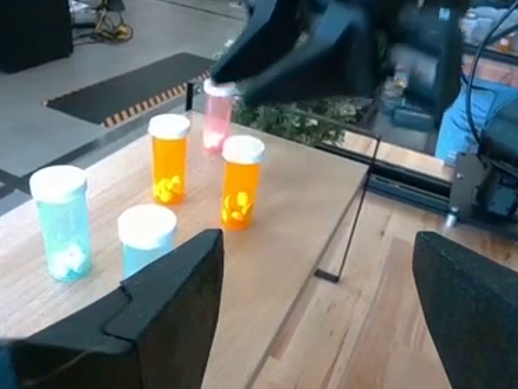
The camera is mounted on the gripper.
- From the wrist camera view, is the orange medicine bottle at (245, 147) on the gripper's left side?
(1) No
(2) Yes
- (2) Yes
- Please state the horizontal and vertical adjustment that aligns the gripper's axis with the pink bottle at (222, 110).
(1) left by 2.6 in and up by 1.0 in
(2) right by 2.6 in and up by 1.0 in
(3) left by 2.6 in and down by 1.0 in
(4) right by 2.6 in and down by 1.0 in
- (3) left by 2.6 in and down by 1.0 in
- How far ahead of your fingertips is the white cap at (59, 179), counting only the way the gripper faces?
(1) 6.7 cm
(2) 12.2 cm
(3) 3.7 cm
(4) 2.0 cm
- (2) 12.2 cm
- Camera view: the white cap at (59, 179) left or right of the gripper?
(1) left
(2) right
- (1) left
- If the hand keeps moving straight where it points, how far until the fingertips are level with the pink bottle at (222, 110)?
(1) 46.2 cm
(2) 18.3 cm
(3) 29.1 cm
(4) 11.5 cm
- (3) 29.1 cm
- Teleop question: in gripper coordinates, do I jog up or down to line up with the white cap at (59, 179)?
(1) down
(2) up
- (1) down
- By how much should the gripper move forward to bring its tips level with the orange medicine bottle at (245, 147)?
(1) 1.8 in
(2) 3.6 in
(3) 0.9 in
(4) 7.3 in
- (4) 7.3 in
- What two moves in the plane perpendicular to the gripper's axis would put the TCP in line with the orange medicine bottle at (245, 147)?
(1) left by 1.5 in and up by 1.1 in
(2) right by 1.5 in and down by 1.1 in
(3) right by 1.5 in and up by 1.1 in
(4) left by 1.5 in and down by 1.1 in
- (4) left by 1.5 in and down by 1.1 in
